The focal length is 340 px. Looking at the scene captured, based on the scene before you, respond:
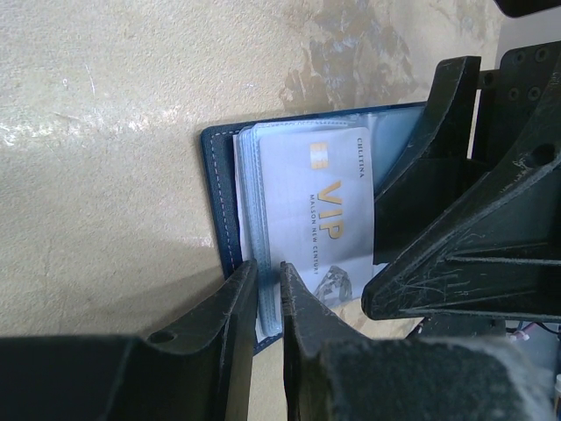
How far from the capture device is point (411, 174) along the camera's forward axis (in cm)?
16.3

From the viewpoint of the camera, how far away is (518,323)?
43.4 cm

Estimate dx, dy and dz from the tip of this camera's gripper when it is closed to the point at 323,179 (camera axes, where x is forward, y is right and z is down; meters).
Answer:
(0.004, 0.025, -0.040)

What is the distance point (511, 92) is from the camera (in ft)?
0.492

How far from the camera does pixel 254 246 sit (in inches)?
5.61

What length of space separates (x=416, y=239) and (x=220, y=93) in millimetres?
96

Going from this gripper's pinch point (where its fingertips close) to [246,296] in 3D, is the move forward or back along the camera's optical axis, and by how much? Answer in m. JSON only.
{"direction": "back", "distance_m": 0.041}

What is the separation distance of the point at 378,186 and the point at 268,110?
0.067 m

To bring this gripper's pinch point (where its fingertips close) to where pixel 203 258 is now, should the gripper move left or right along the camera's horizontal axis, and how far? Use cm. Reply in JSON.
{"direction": "left", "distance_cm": 2.5}

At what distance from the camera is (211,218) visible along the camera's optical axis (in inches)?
5.50

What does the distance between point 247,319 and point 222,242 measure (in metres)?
0.040

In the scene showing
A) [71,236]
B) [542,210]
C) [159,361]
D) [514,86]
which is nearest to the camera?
[159,361]

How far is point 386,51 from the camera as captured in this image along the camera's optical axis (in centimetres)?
21.4

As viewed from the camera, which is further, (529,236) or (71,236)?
(529,236)

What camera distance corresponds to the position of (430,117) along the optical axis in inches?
6.67

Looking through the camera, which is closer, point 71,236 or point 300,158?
point 71,236

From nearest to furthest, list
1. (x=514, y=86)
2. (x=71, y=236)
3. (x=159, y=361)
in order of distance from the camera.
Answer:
(x=159, y=361) → (x=71, y=236) → (x=514, y=86)

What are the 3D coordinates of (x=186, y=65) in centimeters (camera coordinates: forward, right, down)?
(12.8, -3.8, -5.6)

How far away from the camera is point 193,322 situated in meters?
0.083

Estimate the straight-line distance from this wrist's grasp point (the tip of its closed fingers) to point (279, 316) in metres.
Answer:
0.023

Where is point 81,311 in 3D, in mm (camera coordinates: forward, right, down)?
(110, -66, 32)

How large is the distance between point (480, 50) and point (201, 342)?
365mm

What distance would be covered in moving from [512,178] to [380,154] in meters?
0.069

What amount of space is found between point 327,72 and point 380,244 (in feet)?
0.308

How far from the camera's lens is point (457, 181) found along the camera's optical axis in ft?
0.557

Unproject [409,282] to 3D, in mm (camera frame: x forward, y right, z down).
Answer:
(126, 46, 26)

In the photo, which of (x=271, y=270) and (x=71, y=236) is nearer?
(x=71, y=236)
